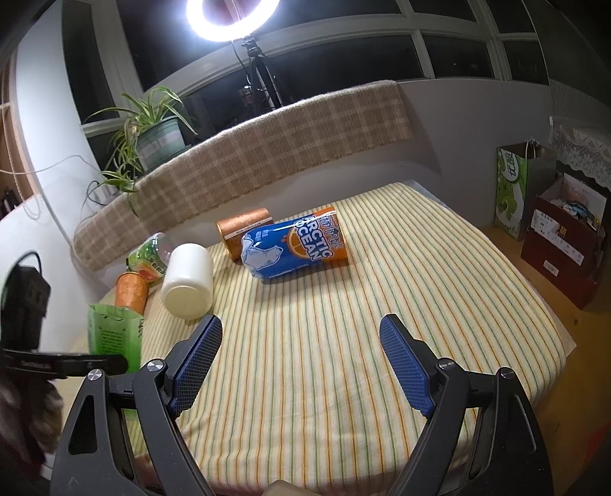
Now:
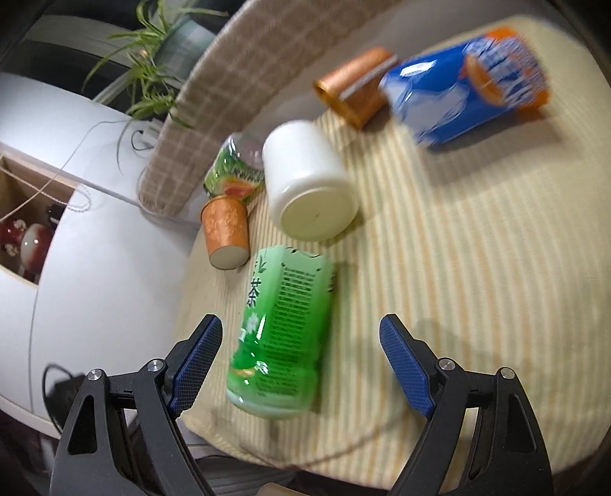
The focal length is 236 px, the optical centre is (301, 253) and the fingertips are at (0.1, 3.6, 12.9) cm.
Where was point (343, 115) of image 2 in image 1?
[228, 247]
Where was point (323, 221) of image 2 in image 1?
[189, 308]
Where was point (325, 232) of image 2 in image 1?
[189, 315]
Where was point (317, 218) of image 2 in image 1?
[186, 306]
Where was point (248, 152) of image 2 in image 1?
[163, 250]
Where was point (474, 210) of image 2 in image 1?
[270, 317]
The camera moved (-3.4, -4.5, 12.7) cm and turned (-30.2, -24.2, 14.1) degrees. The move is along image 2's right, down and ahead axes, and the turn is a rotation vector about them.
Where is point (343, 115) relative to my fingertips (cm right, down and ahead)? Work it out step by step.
Match in image 1: (228, 247)
Lens distortion: too large to triangulate
Depth by eye ≈ 23.0 cm
Right of the camera ≈ 4.7 cm
Down from the camera ≈ -15.7 cm
Offset = (right, down, depth) − fingertips = (4.7, -15.7, 23.0) − (0.1, 3.6, 12.9) = (4.6, -19.3, 10.1) cm
Between the fingers? no
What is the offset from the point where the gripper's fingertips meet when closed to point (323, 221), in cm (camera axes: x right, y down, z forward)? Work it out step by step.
Match in image 1: (189, 308)
Lens distortion: too large to triangulate
Depth by eye ≈ 17.7 cm
Right of the camera = (x − centre x) × depth ÷ focal length = (323 − 301) × 17.7 ÷ 236 = 1.6 cm
Down from the camera = (y − centre y) × depth ÷ focal length = (221 − 253) × 17.7 ÷ 236 = -2.4 cm
Offset = (right, down, depth) − fingertips = (1.6, -2.4, 17.7) − (0.1, 3.6, 12.9) = (1.5, -6.0, 4.8) cm
Between the fingers? no
